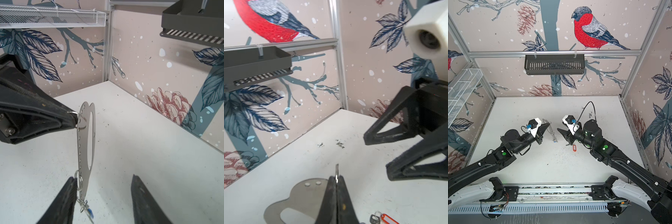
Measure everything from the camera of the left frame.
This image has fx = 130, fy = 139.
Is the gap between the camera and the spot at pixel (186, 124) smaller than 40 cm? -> Nope
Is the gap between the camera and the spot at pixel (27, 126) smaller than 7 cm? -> Nope
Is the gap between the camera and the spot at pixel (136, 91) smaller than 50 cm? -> Nope
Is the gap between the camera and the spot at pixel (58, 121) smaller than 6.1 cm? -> Nope
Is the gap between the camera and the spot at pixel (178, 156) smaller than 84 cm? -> Yep
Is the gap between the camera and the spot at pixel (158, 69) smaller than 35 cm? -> Nope
